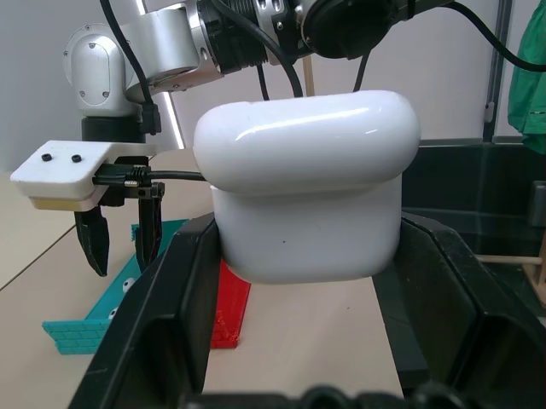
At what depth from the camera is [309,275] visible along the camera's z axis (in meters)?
0.091

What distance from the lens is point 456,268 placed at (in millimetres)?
66

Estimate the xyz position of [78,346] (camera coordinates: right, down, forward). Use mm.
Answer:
(-151, 110, 256)

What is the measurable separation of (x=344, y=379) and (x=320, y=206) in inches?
6.25

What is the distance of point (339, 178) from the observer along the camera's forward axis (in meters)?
0.074

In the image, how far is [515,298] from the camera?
0.198ft

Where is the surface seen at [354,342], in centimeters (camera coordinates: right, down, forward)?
(5.4, 9.2, 22.3)

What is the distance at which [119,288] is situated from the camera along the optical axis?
0.999ft

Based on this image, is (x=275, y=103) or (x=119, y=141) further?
(x=119, y=141)

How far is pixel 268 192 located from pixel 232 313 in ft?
0.650

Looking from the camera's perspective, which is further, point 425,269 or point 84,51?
point 84,51

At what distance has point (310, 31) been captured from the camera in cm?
23.9

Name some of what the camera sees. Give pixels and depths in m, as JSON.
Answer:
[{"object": "white case", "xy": [306, 183], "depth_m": 0.075}]

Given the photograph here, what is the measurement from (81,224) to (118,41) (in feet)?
0.451

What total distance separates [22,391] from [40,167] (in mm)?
156

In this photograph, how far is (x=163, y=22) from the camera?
24.7 cm

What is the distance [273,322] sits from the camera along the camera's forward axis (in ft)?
0.821
